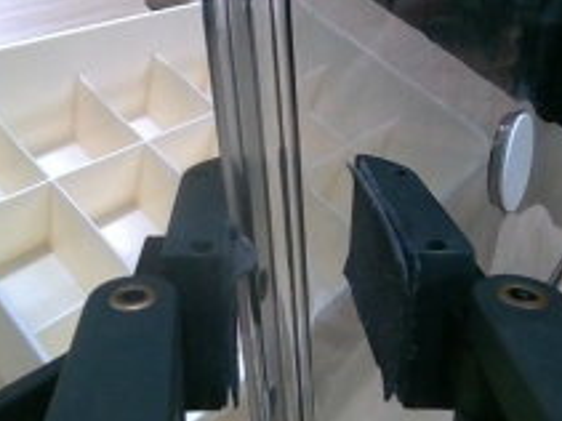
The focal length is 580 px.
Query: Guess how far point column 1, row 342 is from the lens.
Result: About 8.4 inches from the camera.
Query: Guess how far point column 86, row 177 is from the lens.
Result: About 11.1 inches from the camera.
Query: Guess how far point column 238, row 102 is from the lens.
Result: About 3.2 inches from the camera.
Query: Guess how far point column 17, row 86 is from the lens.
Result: About 11.3 inches from the camera.
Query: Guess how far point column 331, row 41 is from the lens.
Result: About 5.5 inches from the camera.
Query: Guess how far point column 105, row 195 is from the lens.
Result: About 12.0 inches from the camera.
